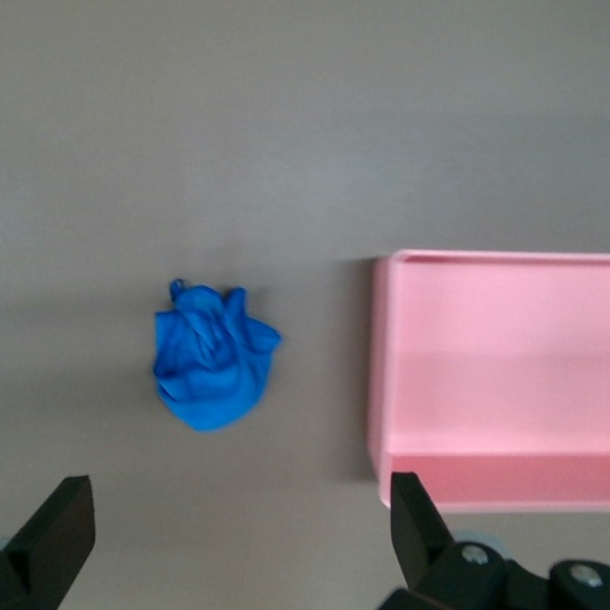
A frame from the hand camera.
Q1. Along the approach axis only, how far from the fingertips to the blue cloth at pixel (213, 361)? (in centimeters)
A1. ~33.9 cm

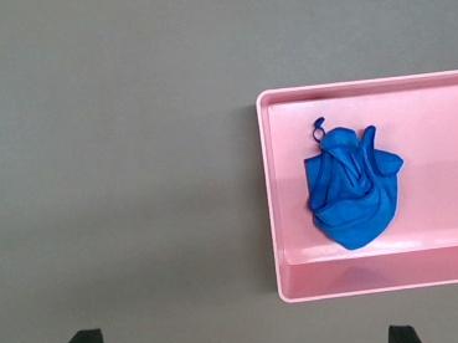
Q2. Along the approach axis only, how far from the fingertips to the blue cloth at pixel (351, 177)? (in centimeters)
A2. ~43.3 cm

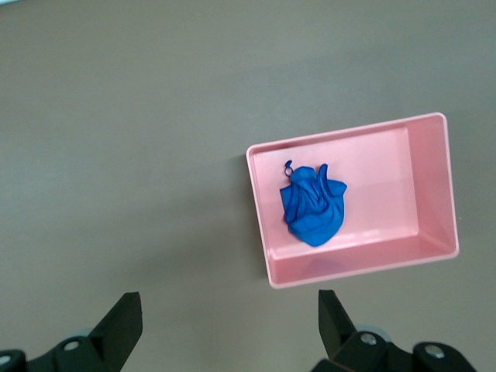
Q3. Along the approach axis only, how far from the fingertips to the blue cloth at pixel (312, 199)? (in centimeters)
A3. ~38.4 cm

